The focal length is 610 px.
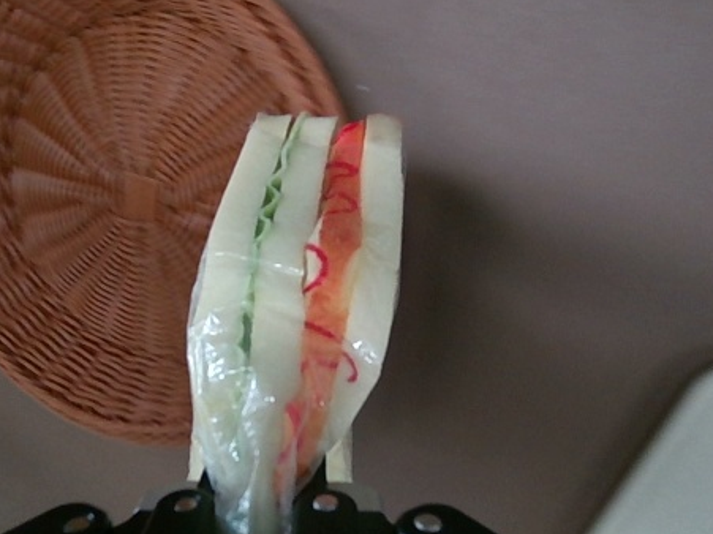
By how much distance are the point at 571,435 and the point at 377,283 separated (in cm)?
26.1

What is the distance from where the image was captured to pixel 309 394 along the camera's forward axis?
133 millimetres

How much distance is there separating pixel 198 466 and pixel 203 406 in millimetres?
14

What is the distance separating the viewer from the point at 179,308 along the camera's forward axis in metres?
0.391

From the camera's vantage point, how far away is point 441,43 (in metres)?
0.324

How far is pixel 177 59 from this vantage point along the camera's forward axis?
13.80 inches

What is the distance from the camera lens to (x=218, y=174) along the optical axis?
1.190 ft

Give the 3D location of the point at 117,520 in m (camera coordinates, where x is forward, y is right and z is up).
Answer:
(0.463, -0.184, -0.195)

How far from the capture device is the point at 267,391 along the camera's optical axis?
130mm

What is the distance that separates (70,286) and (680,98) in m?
0.379

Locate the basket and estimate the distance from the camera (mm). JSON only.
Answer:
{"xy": [109, 185], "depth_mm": 384}

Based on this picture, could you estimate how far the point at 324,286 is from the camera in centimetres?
14.1

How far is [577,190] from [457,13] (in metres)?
0.111

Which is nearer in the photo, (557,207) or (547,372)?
(557,207)

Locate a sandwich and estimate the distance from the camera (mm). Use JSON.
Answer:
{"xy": [277, 297], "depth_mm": 139}

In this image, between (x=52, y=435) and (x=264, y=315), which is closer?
(x=264, y=315)

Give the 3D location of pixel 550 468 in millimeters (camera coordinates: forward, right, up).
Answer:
(365, 113, -117)

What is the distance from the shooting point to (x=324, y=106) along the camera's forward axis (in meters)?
0.291

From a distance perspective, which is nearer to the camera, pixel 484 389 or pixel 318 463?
pixel 318 463
